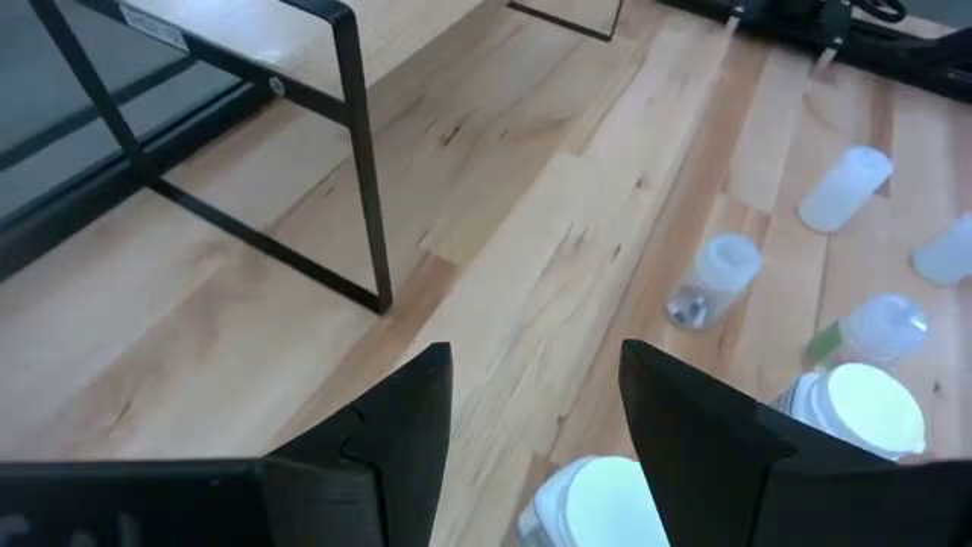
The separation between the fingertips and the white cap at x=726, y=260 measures 20.9 centimetres.
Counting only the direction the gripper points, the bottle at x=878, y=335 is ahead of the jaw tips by 14.1 centimetres.
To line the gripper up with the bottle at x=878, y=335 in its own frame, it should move 19.9 centimetres right and 6.3 centimetres down.
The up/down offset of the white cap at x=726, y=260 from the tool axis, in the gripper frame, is 2.9 centimetres down.
